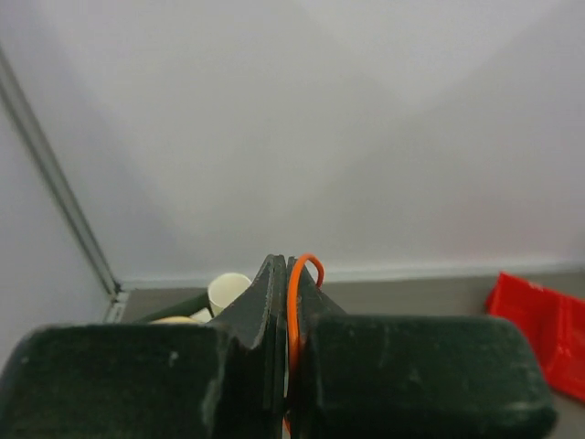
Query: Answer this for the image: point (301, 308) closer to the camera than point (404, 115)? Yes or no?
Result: Yes.
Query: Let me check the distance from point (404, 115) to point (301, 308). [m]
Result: 0.591 metres.
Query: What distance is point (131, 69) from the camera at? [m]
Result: 0.540 metres.
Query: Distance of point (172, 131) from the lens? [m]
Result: 0.607 metres.
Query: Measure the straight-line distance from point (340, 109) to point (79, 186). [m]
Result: 0.500 metres.
